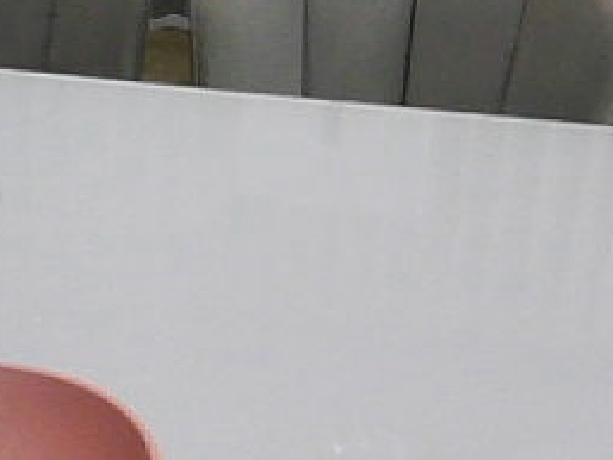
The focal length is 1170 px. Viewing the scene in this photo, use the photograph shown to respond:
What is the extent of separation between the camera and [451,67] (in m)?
1.324

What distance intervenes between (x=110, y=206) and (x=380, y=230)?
16.0 centimetres

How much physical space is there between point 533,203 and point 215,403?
1.046 ft

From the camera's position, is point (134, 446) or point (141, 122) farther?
point (141, 122)

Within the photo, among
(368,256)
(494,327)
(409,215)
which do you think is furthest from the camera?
(409,215)

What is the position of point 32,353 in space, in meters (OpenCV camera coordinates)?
(-0.123, 0.055, 0.524)

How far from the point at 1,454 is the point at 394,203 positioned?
384 millimetres

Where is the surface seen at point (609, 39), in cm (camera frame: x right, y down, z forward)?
(31.0, -19.5, 120.9)

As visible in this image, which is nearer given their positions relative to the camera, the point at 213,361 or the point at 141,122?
the point at 213,361

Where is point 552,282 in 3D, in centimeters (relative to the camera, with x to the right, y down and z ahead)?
(13.4, 2.9, 64.0)

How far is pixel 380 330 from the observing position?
1.876 ft

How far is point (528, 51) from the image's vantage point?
1.276 metres

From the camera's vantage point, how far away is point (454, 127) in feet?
2.893

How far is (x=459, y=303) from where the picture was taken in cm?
60.6

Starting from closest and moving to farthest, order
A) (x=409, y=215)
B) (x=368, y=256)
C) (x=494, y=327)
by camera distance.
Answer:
(x=494, y=327)
(x=368, y=256)
(x=409, y=215)

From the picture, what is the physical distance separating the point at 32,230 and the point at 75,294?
0.280ft

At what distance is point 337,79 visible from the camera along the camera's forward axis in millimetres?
1337

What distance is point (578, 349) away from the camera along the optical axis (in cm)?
56.9

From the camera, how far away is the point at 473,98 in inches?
51.87

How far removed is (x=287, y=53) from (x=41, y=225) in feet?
2.262

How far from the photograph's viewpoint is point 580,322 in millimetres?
597

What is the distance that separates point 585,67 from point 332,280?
0.695 metres

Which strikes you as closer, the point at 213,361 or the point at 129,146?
the point at 213,361
